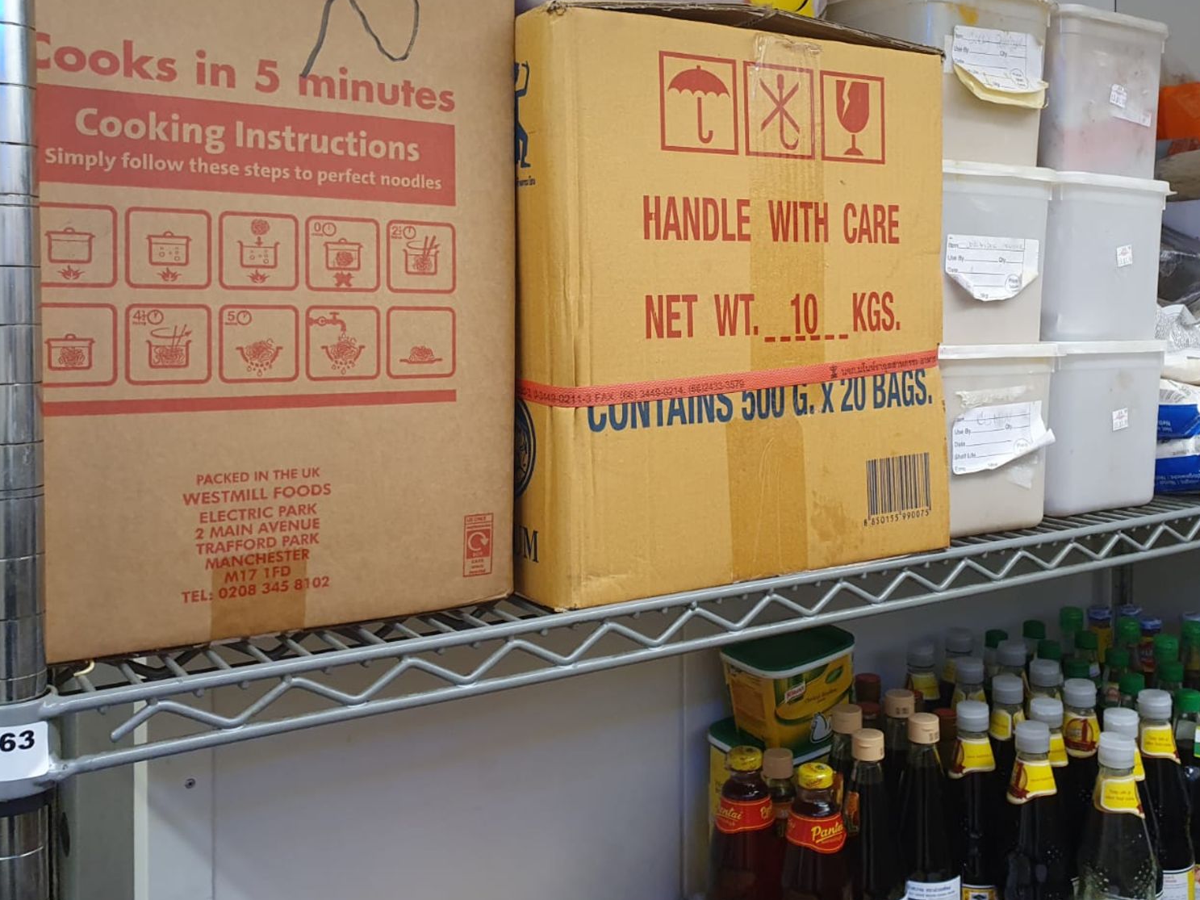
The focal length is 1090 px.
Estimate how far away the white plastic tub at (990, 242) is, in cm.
109.3
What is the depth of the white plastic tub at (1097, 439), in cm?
119.4
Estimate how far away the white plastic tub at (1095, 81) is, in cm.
121.8
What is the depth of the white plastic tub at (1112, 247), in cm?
120.5
